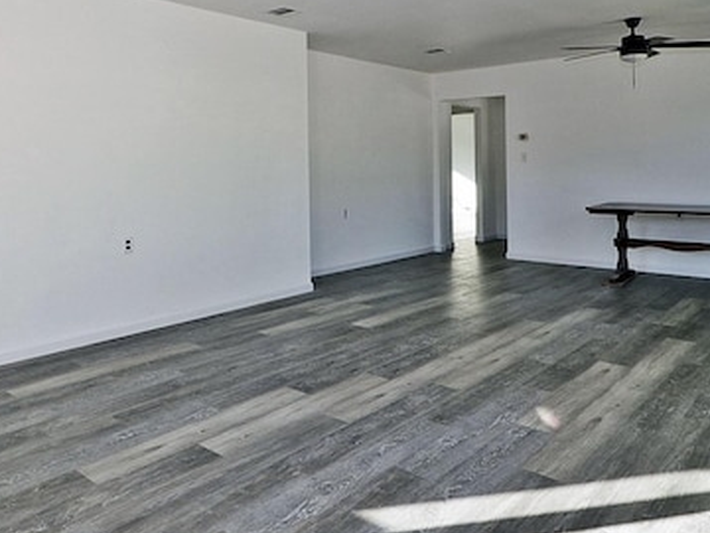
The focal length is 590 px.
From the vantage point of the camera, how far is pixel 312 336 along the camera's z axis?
4.45 meters

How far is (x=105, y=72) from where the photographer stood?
13.0ft

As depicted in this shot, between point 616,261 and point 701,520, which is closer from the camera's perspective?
point 701,520

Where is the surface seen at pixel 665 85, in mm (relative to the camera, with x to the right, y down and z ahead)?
(3362, -2019, 6866)

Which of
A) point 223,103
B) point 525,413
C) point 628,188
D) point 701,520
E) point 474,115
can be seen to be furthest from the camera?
point 474,115

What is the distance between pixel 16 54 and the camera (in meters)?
3.45

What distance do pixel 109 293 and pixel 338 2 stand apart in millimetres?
2885

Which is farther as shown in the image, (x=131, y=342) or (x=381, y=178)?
(x=381, y=178)

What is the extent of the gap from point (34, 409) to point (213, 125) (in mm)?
2731

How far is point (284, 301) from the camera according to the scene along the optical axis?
556 cm

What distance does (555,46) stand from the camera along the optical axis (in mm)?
6699

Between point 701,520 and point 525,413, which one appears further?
point 525,413

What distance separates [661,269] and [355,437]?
562cm

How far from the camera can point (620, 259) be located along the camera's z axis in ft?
22.2

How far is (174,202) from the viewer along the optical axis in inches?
181

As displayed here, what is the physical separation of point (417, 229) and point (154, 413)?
5813 millimetres

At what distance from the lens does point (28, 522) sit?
208 centimetres

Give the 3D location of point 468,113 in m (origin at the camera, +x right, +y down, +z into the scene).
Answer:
(1.89, -2.66, 10.27)

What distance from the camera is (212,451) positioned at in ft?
8.80

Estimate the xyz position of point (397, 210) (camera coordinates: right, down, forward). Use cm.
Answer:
(52, -77, 797)

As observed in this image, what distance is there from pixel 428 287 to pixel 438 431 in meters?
3.37

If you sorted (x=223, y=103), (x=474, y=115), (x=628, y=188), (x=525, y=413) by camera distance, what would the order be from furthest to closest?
(x=474, y=115) > (x=628, y=188) > (x=223, y=103) > (x=525, y=413)

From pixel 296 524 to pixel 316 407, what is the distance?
1014 mm
